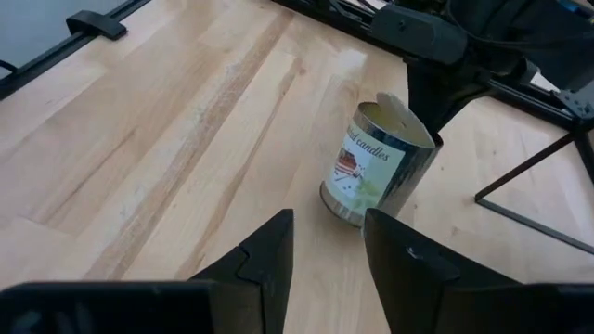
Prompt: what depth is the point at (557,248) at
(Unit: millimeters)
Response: 372 mm.

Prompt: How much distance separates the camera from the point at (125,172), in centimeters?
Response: 27.4 cm.

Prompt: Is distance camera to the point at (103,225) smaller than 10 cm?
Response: No.

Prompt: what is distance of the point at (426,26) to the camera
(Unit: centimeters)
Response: 18.0 cm.

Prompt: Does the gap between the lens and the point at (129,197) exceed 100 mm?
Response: Yes.

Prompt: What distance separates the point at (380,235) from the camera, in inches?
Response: 3.5 in.

